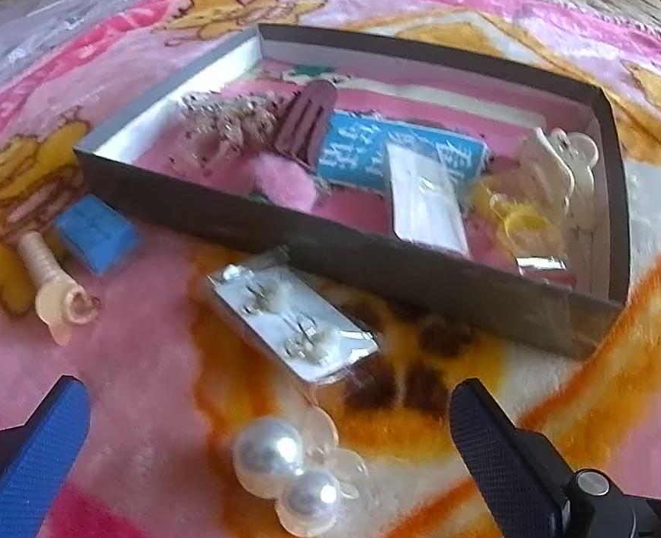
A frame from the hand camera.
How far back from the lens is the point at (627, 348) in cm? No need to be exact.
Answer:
around 19 cm
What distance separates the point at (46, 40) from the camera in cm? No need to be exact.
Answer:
around 56 cm
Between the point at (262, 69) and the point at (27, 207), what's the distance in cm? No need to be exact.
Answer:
around 23 cm
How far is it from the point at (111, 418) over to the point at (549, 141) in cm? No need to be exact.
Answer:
around 27 cm
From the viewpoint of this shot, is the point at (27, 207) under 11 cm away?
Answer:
no
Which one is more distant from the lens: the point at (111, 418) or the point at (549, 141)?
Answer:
the point at (549, 141)
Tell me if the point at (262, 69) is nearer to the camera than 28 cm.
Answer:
no
